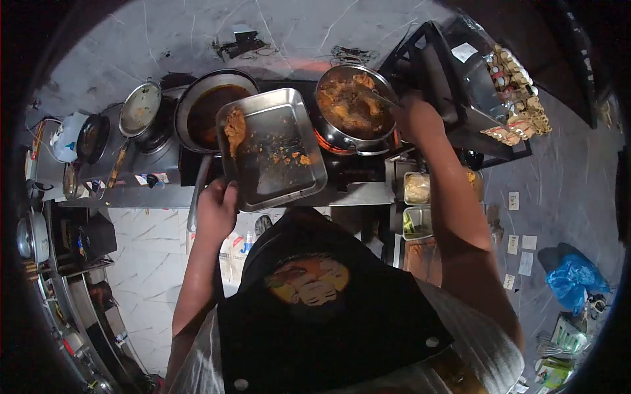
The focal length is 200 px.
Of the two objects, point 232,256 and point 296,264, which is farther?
point 232,256

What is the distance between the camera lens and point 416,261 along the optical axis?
0.769m

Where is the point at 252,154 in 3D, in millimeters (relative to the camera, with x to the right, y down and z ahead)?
(-163, -96, 437)

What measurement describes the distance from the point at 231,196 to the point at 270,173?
117 millimetres

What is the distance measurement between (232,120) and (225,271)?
4.003 feet

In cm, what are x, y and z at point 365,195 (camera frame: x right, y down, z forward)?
(16.3, -0.4, 77.0)

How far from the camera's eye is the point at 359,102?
593mm

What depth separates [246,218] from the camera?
1356 mm

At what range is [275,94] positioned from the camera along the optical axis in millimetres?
447

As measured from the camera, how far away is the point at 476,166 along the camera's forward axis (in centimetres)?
70.7

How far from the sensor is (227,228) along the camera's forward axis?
33.8cm

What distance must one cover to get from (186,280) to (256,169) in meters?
0.288

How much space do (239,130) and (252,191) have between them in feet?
0.462

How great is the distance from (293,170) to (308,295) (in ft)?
0.936

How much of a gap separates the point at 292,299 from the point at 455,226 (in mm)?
309

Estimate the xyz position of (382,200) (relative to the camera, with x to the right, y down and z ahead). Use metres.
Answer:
(0.239, 0.016, 0.788)

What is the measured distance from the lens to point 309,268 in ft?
0.949

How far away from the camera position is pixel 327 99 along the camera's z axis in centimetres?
57.8

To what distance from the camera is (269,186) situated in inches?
17.20
